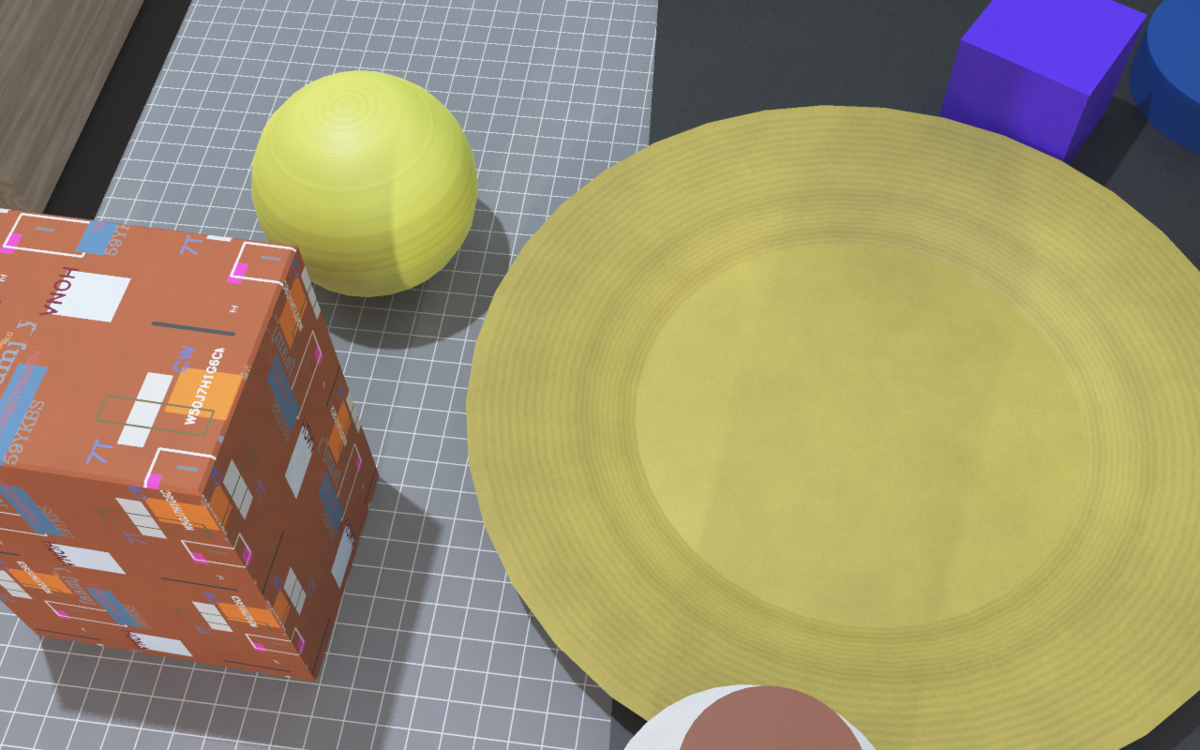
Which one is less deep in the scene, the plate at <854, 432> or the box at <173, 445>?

the box

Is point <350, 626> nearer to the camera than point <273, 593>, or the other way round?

point <273, 593>

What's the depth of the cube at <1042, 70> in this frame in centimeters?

38.8 cm

